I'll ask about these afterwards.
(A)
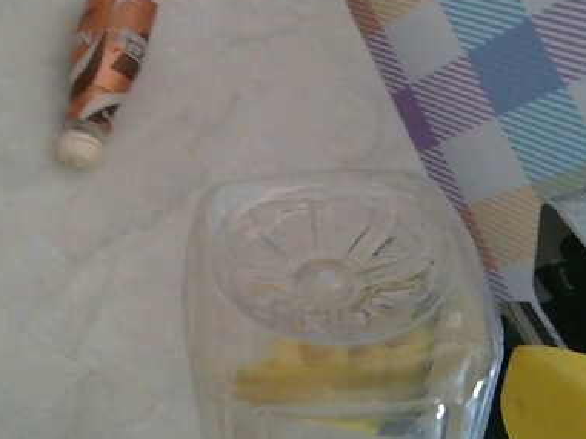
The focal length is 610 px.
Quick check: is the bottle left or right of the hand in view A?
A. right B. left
B
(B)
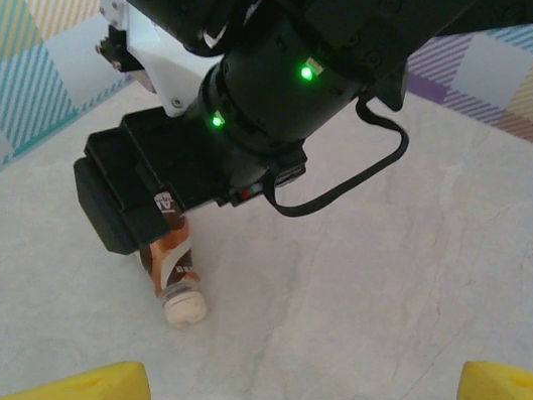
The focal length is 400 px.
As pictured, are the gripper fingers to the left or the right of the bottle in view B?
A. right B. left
A
